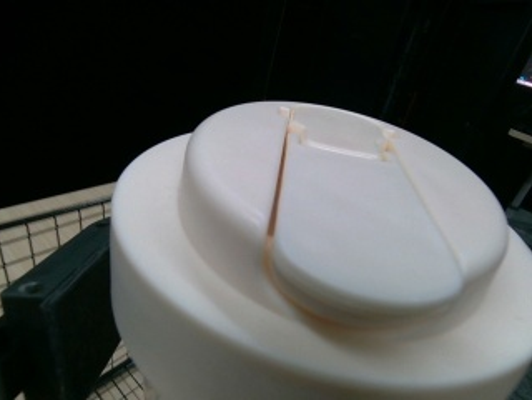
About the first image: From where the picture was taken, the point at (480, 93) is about 125 centimeters away.
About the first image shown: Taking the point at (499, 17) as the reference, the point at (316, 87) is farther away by 30 centimeters.
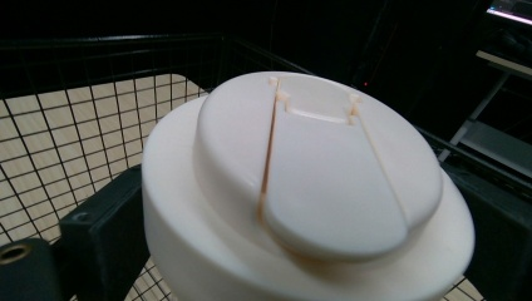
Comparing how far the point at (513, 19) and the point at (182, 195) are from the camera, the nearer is the point at (182, 195).
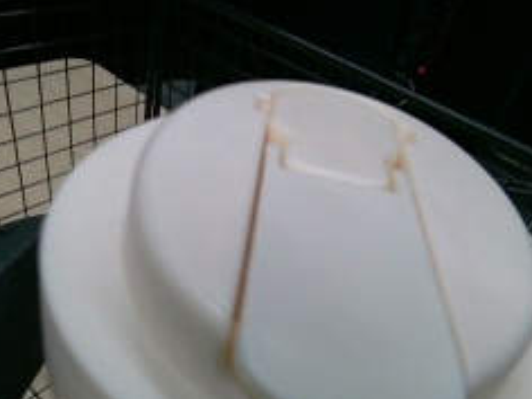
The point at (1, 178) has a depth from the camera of 33 centimeters.
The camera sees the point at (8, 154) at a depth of 36 centimeters.
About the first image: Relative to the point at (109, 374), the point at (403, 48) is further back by 104 centimeters.
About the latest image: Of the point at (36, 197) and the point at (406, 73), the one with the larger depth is the point at (406, 73).
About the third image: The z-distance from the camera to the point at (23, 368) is 7 centimeters.
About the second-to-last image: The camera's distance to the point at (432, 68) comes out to 123 centimeters.
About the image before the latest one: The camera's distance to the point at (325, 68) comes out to 143 centimeters.
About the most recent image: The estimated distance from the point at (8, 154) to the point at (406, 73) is 146 centimeters.
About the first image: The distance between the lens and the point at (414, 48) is 136 centimeters.
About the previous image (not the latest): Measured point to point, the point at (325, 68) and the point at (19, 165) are 136 centimeters apart.
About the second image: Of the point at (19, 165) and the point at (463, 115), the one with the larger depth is the point at (463, 115).
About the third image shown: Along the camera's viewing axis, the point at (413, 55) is 157 centimeters out.
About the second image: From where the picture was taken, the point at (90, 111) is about 37 centimeters away.
